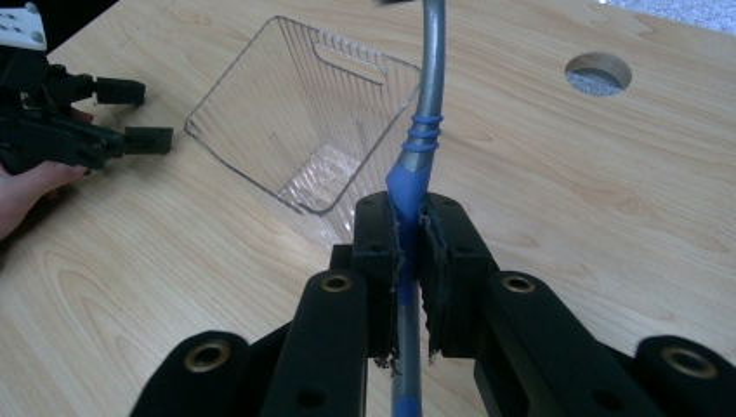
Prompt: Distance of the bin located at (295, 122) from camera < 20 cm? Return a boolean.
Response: false

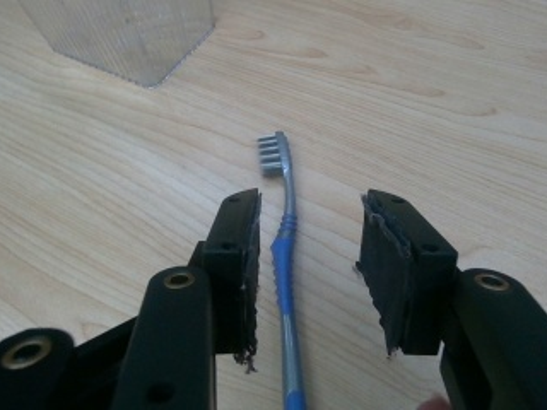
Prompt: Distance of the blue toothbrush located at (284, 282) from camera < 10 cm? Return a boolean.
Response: false

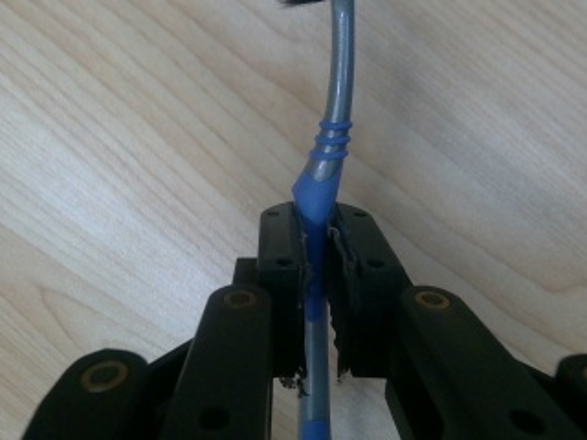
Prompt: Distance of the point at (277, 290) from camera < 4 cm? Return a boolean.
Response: false

